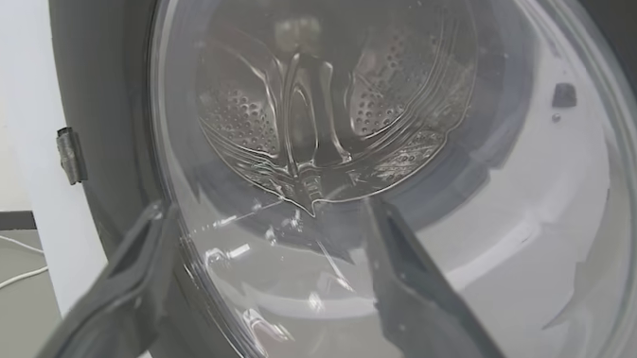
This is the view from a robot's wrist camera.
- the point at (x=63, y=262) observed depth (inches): 17.7
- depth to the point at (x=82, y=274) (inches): 18.0
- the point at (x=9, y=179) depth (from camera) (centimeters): 100.6
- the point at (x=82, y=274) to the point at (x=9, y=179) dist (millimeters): 727
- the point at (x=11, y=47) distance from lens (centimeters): 35.7
